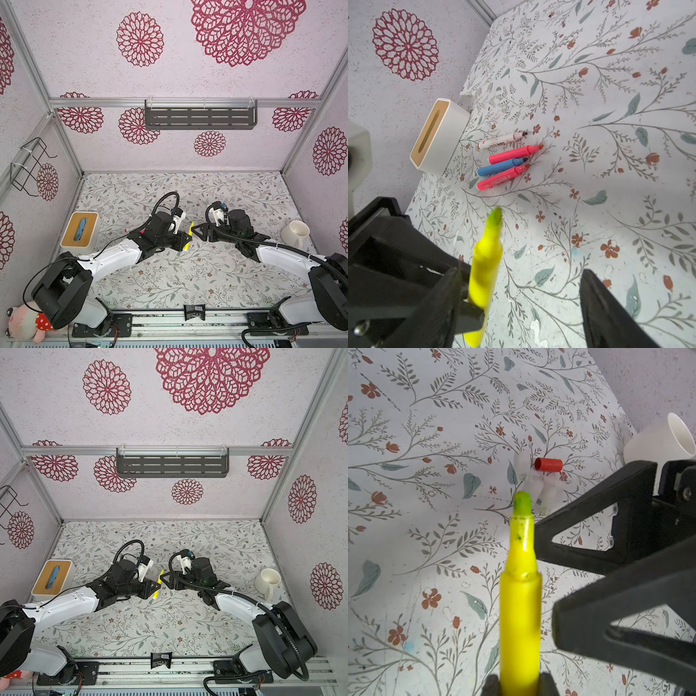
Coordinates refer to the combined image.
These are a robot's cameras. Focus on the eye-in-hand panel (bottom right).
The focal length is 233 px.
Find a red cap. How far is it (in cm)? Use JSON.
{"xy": [548, 464], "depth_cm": 31.4}
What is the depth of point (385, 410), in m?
0.233
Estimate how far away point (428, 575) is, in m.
0.207
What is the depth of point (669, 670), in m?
0.076
